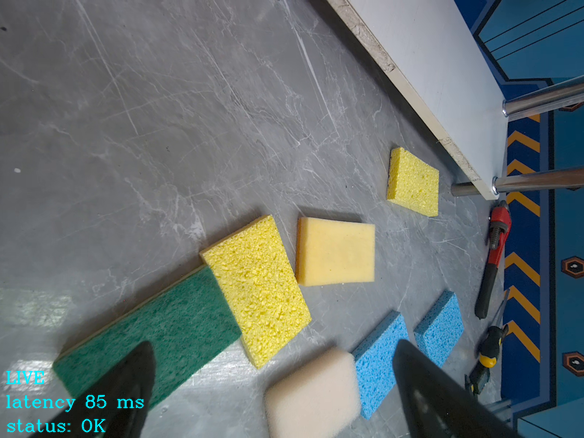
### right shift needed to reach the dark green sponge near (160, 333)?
No.

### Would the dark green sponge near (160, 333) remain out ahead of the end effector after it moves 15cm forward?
No.

